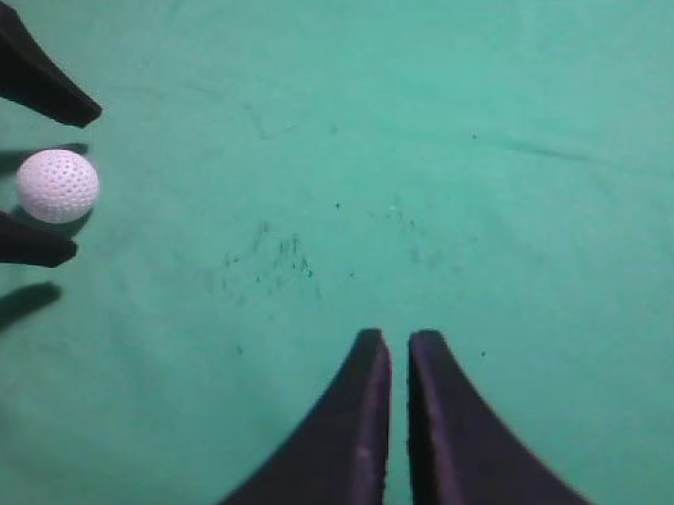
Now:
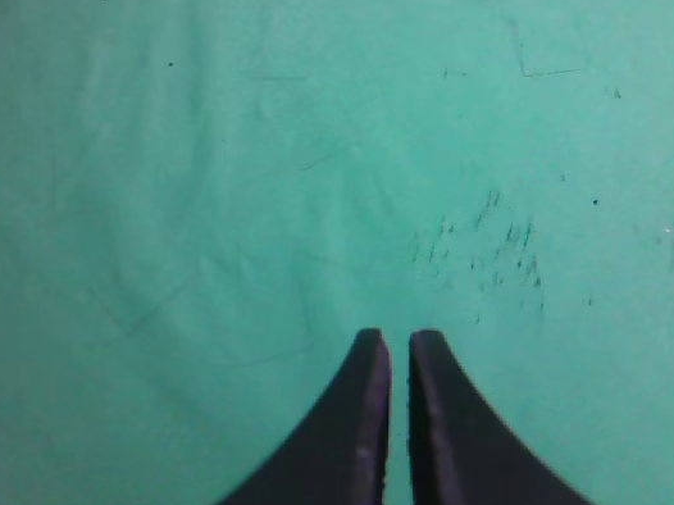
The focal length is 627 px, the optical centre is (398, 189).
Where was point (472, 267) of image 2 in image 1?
[257, 280]
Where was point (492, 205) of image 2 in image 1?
[263, 232]
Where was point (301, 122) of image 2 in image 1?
[95, 221]
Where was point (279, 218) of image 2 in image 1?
[91, 298]
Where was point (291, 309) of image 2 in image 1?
[115, 363]
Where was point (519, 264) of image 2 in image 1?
[294, 266]
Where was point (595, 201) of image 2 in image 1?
[337, 205]
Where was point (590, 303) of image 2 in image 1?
[351, 274]
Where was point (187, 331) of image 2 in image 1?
[26, 412]
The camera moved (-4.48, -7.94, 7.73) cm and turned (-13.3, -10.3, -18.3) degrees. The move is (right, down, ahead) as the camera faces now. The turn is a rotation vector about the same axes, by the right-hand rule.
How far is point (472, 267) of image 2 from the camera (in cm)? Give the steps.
Same point in image 1: (257, 280)
Lens distortion: small
Corrected for the turn = (257, 280) rotated by (13.3, 10.3, 18.3) degrees = (373, 105)
Parallax in y = 105 − 267 = -162 px
Pixels from centre = 105 − 189 = -84 px
Depth = (focal length × move down − pixels from centre × move ahead) / parallax = (627 × (-7.94) − (-84) × 7.73) / (-162) = (-4978.38 − (-649.32)) / (-162) = -4329.06 / (-162) = 26.7 cm
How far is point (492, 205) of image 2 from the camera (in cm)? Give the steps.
Same point in image 1: (263, 232)
Lens distortion: small
Corrected for the turn = (263, 232) rotated by (13.3, 10.3, 18.3) degrees = (392, 61)
Parallax in y = 61 − 205 = -144 px
Pixels from centre = 61 − 189 = -128 px
Depth = (focal length × move down − pixels from centre × move ahead) / parallax = (627 × (-7.94) − (-128) × 7.73) / (-144) = (-4978.38 − (-989.44)) / (-144) = -3988.94 / (-144) = 27.7 cm
